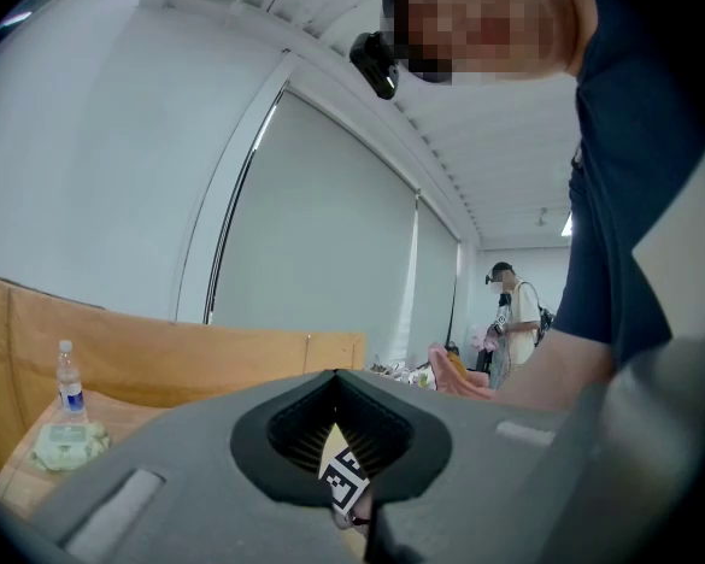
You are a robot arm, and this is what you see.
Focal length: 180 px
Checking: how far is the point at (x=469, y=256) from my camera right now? 120.0 inches
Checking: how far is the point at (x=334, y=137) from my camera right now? 46.1 inches
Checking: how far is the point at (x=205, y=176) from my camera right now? 20.4 inches
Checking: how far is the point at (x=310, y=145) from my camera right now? 40.6 inches
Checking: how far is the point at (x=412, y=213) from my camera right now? 77.9 inches
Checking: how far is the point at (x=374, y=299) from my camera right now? 58.3 inches
